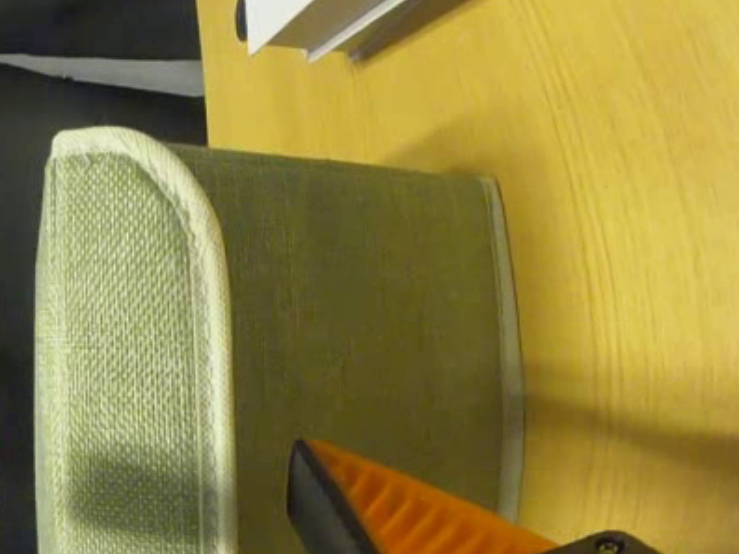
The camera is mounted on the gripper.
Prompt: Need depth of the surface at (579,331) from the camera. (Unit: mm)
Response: Maybe 225 mm.

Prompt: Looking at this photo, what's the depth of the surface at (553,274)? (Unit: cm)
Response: 23.7 cm from the camera.

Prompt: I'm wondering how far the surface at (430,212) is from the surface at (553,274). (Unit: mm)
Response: 57 mm or so.

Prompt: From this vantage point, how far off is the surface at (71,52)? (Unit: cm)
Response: Roughly 84.9 cm from the viewpoint.

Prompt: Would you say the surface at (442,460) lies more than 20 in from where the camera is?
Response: No.

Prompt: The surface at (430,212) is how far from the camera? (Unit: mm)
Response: I'd estimate 238 mm.

